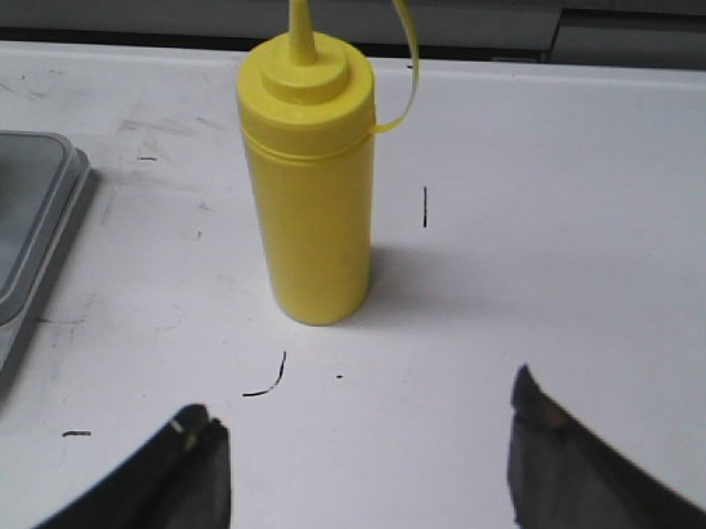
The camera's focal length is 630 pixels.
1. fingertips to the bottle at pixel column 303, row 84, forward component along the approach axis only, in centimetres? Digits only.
17.0
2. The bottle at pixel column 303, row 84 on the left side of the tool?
Yes.
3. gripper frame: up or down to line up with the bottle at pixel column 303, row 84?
up
